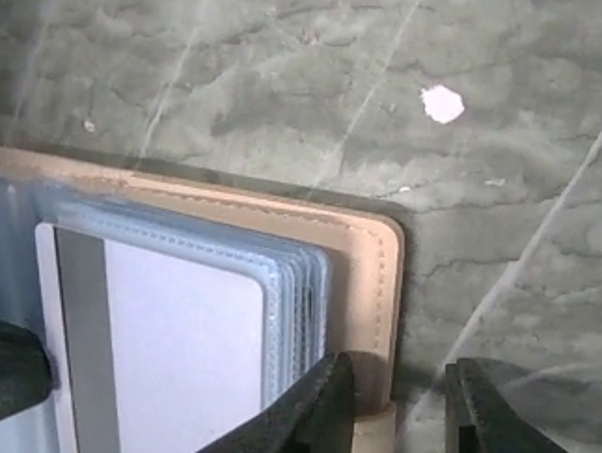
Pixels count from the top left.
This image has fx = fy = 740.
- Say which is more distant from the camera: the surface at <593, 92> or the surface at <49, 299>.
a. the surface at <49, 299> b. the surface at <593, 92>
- a. the surface at <49, 299>
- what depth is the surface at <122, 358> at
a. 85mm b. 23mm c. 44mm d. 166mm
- d. 166mm
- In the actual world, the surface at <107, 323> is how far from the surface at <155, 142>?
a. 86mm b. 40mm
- b. 40mm
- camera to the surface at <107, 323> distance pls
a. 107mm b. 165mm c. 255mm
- b. 165mm
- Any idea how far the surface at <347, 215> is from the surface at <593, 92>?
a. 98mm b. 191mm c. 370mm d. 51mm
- d. 51mm
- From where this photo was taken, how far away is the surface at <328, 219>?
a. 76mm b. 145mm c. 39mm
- b. 145mm
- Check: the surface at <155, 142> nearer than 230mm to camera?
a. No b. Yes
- b. Yes
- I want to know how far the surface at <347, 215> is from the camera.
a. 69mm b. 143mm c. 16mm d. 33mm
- b. 143mm
